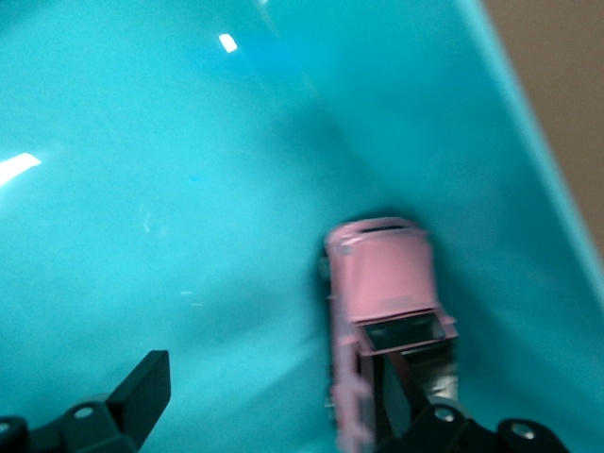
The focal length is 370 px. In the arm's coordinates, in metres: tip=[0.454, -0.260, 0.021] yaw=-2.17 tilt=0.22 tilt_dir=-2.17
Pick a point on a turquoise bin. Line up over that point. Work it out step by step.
Turquoise bin: pixel (166, 224)
Going straight down, the gripper lands at: (276, 349)
Offset right in the picture ≈ -0.046 m
Offset up in the picture ≈ 0.062 m
Picture right, in the arm's axes = (cos(yaw), sin(yaw)) = (cos(-2.17), sin(-2.17)) = (-0.564, -0.826)
Picture up, in the arm's axes = (-sin(yaw), cos(yaw)) = (0.826, -0.564)
Move = offset right × picture right + offset up × picture up = -0.046 × (-0.564, -0.826) + 0.062 × (0.826, -0.564) = (0.077, 0.003) m
Goal = tip + move = (0.454, -0.260) + (0.077, 0.003) = (0.531, -0.257) m
Length of the move = √(0.077² + 0.003²) = 0.077 m
Lined up already (within 0.02 m)? 0.077 ≥ 0.02, so no
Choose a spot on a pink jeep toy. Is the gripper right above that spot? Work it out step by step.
Pink jeep toy: pixel (387, 310)
Going straight down, the gripper lands at: (276, 349)
Offset right in the picture ≈ 0.044 m
Offset up in the picture ≈ 0.024 m
Picture right, in the arm's axes = (cos(yaw), sin(yaw)) = (cos(-2.17), sin(-2.17)) = (-0.564, -0.826)
Picture up, in the arm's axes = (-sin(yaw), cos(yaw)) = (0.826, -0.564)
Move = offset right × picture right + offset up × picture up = 0.044 × (-0.564, -0.826) + 0.024 × (0.826, -0.564) = (-0.005, -0.050) m
Goal = tip + move = (0.454, -0.260) + (-0.005, -0.050) = (0.449, -0.310) m
Length of the move = √((-0.005)² + (-0.050)²) = 0.050 m
Lined up (within 0.02 m)? 0.050 ≥ 0.02, so no
